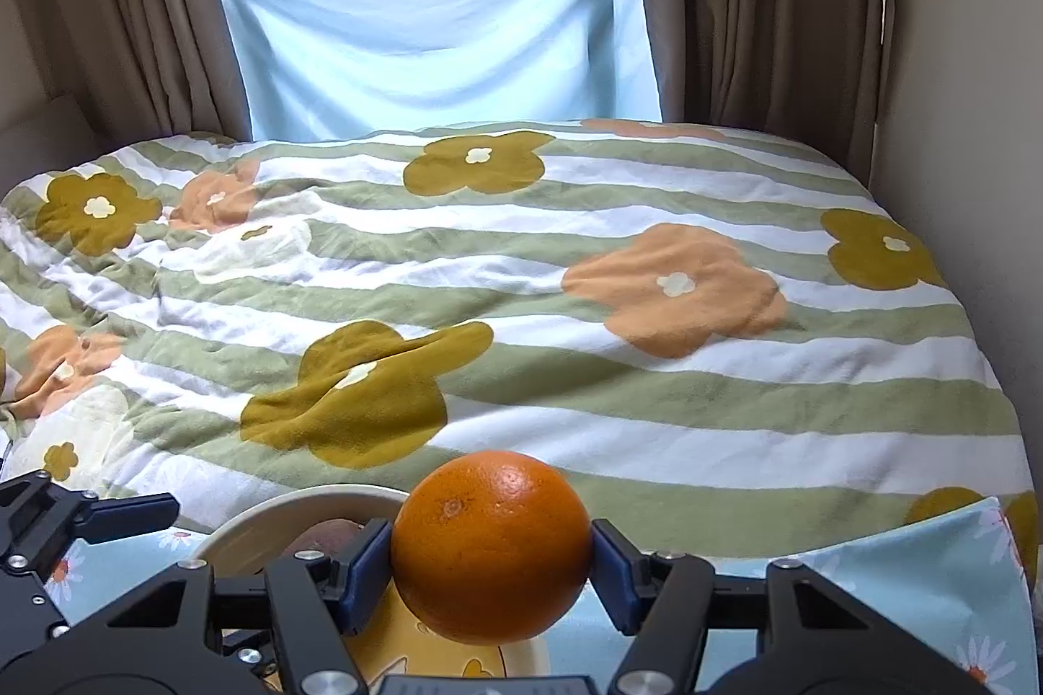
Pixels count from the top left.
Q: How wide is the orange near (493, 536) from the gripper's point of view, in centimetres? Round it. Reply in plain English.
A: To fit around the orange near (493, 536), the fingers should spread 5 cm.
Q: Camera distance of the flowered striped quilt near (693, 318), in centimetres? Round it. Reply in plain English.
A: The flowered striped quilt near (693, 318) appears at a camera distance of 59 cm.
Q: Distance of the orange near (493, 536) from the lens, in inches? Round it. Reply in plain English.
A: Looking through the camera, the orange near (493, 536) is about 5 in away.
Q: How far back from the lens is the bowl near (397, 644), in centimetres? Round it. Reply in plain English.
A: The bowl near (397, 644) is at a depth of 23 cm.
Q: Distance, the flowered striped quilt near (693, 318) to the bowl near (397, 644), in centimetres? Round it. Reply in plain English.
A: The real-world distance between the flowered striped quilt near (693, 318) and the bowl near (397, 644) is approximately 50 cm.
